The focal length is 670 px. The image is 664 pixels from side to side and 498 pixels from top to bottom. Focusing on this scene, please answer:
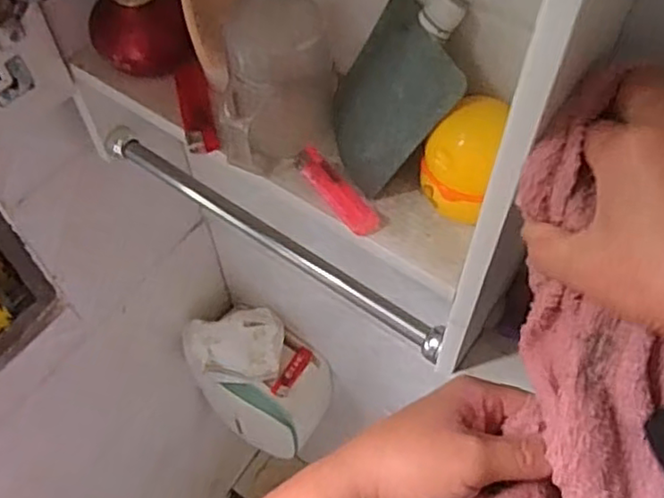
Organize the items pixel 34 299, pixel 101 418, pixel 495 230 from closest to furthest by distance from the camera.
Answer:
pixel 495 230, pixel 34 299, pixel 101 418

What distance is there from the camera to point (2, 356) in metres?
0.740

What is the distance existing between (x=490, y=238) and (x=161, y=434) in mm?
909

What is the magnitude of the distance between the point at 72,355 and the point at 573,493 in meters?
0.662

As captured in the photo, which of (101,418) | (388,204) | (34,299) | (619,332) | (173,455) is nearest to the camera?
(619,332)

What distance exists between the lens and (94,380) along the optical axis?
0.897 m

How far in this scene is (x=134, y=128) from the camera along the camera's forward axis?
2.130 ft

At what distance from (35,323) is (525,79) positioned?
0.644 m

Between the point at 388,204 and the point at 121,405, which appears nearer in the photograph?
the point at 388,204

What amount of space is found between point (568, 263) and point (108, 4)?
0.406m

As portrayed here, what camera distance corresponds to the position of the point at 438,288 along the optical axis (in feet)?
1.403

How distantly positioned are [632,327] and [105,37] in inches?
16.72

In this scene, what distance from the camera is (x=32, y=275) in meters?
0.723

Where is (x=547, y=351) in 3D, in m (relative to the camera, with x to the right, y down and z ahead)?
(0.116, 0.055, 0.352)

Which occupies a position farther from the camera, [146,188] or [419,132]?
[146,188]

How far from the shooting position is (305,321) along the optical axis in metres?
1.033

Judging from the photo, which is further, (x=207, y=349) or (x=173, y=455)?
(x=173, y=455)

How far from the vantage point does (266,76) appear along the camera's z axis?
438 millimetres

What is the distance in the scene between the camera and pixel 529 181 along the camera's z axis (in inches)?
11.72

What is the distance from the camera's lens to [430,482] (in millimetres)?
321

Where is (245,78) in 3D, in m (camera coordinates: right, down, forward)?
(-0.056, -0.112, 0.443)

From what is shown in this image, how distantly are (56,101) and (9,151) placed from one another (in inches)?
2.35

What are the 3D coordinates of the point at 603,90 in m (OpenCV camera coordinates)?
(0.127, -0.074, 0.302)
